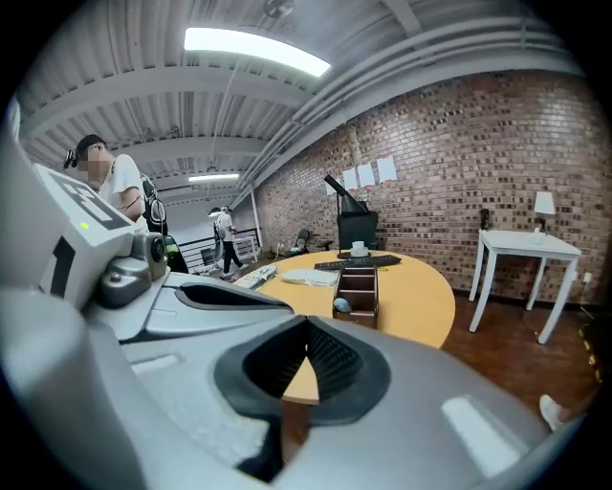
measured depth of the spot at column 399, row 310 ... 0.35 m.
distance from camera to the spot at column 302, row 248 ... 2.90 m.
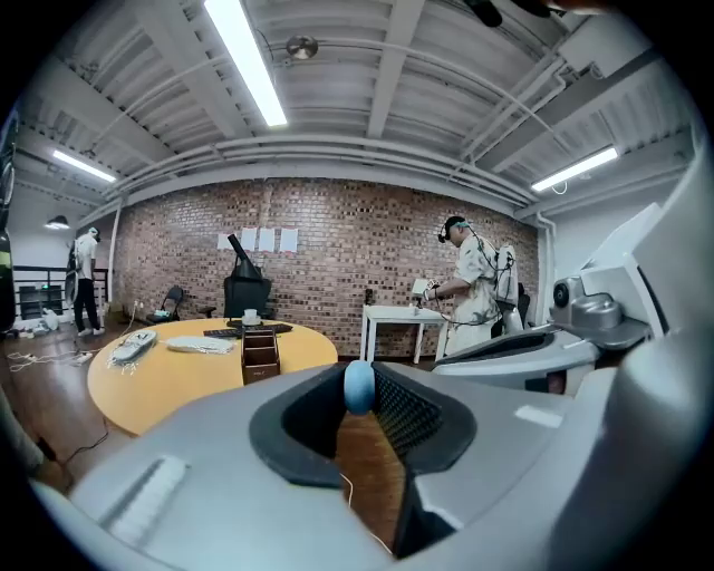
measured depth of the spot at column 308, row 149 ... 1.66 m.
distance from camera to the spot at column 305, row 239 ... 2.03 m.
